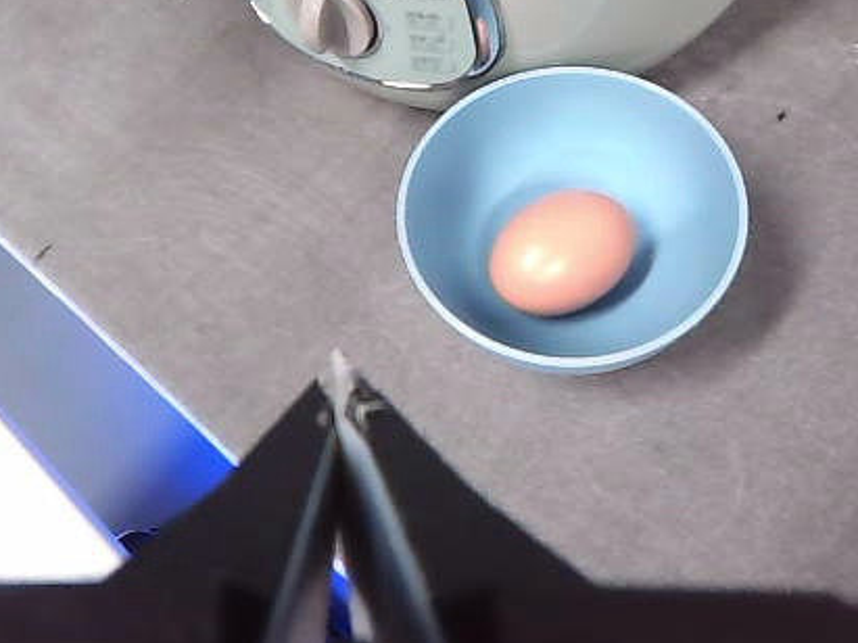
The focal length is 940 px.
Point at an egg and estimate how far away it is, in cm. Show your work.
Location: (564, 251)
Edge pixels: (503, 297), (623, 207)
Size in the image = sqrt((623 - 503)^2 + (297 - 207)^2) = 150 px
Real size ≈ 5.6 cm
Depth = focal length * real size / size in the image = 940 * 5.6 / 150 = 35.1 cm
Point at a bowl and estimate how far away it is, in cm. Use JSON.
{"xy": [541, 132], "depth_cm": 37.3}
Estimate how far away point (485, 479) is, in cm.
34.6
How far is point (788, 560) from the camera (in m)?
0.316
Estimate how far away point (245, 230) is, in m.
0.416
